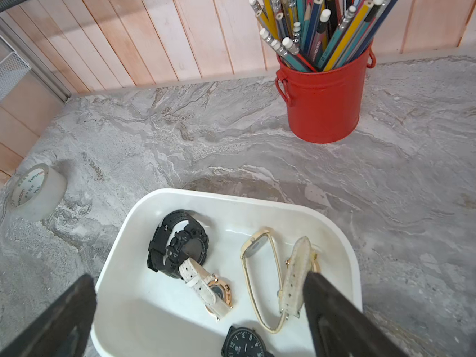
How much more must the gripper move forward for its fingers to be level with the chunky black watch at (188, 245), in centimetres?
about 14.1 cm

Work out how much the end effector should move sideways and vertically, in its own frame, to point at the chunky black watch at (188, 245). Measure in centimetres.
1.7 cm to the left, 12.8 cm down

